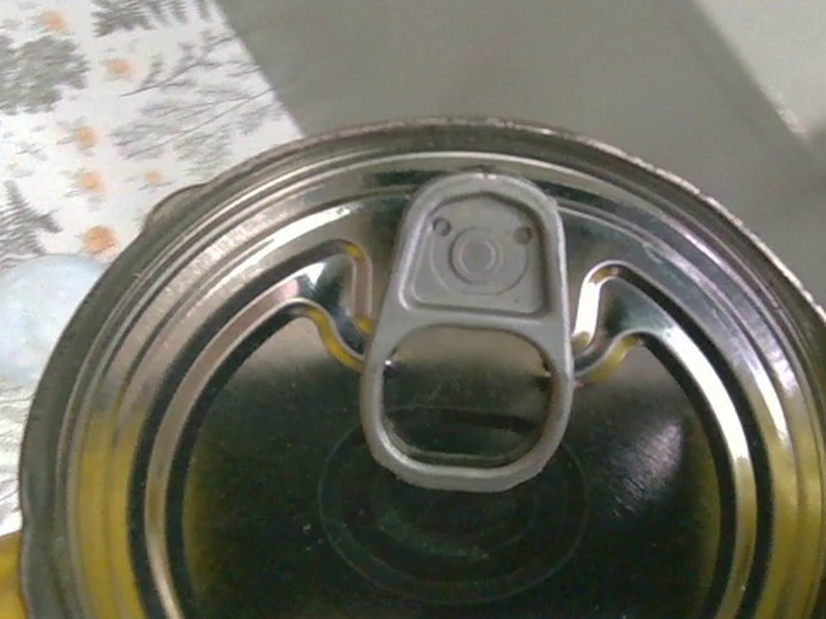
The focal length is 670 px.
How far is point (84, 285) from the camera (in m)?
0.37
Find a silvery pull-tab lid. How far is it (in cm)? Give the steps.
Pixel: (480, 249)
Opposite edges: (454, 489), (493, 174)
Apparent size = sqrt((493 - 454)**2 + (489 - 174)**2) = 317 px
Physical size ~ 3.5 cm
Distance = focal length * physical size / apparent size = 670 * 3.5 / 317 = 7.4 cm
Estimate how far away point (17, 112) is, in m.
0.47
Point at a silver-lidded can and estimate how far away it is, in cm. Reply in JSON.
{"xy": [430, 407], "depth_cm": 7.4}
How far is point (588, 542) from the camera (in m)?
0.07
